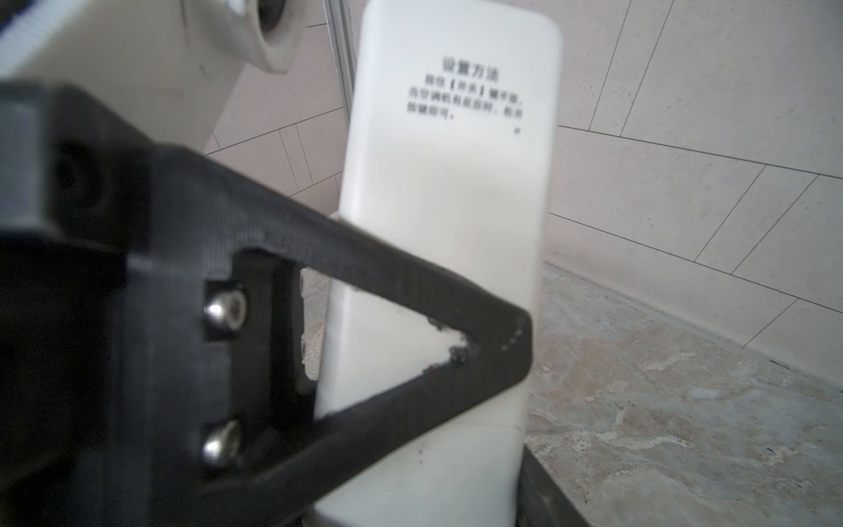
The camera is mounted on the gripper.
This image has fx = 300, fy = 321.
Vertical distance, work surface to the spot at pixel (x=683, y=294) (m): 0.022
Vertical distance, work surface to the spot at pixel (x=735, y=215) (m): 0.139
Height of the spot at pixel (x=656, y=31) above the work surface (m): 0.292
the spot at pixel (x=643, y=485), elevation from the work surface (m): 0.000
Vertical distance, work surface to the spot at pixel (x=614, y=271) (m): 0.015
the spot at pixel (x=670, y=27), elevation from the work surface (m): 0.295
